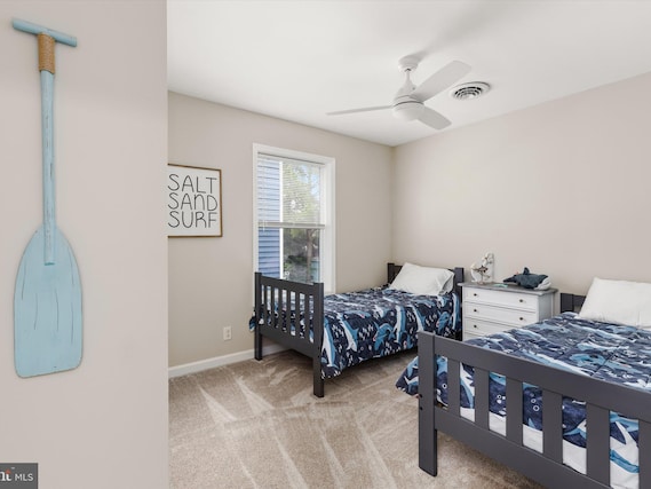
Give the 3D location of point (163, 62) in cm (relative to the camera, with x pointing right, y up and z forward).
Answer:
(-43, 48, 90)

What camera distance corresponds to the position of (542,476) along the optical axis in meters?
1.35

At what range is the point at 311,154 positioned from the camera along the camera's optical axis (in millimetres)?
3787

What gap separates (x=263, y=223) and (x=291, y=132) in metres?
1.02

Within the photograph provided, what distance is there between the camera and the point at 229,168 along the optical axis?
10.5 ft

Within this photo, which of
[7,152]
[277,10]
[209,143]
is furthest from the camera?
[209,143]

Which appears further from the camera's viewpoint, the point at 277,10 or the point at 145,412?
the point at 277,10

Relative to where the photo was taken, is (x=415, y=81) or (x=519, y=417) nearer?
(x=519, y=417)

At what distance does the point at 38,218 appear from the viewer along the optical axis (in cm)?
75

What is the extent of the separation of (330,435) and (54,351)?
1.70 metres

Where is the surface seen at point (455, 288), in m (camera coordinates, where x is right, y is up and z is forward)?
(1.43, -0.47, 3.75)

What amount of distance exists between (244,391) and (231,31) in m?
2.47

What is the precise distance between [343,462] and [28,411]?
153 centimetres

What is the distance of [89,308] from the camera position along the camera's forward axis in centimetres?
81

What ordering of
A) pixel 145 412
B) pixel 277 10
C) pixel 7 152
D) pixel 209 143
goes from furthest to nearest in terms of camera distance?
1. pixel 209 143
2. pixel 277 10
3. pixel 145 412
4. pixel 7 152

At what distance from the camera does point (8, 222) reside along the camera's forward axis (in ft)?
2.36

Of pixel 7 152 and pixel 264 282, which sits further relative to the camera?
pixel 264 282

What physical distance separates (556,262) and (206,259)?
3150 millimetres

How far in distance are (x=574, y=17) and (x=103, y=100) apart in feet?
7.89

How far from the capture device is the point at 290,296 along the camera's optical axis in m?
2.91

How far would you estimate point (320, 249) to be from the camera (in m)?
4.01

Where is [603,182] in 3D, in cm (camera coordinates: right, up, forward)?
(227, 51, 281)

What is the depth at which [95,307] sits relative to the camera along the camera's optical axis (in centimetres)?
82
